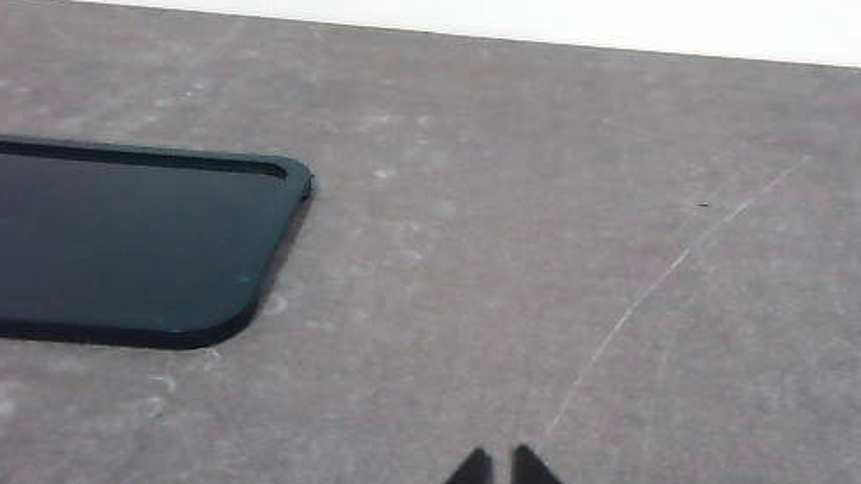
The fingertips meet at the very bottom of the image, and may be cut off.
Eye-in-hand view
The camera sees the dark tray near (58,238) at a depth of 0.36m.
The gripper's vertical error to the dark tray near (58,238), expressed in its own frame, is 0.04m down.
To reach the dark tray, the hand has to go left.
